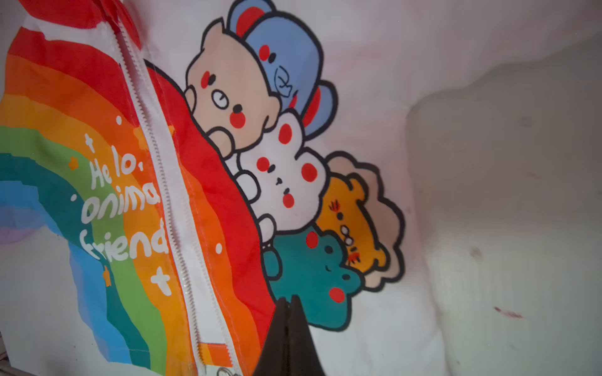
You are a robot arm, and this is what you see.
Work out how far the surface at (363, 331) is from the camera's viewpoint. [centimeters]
It's about 15.5 centimeters away.
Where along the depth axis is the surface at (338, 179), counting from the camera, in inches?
Roughly 5.7 inches from the viewpoint.
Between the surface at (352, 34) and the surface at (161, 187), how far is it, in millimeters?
Somewhere around 195 millimeters.
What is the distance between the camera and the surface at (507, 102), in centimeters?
That's 11.3 centimeters.
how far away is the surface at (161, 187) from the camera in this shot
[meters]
The depth is 0.198 meters.
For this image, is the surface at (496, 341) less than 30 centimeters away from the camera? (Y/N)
Y
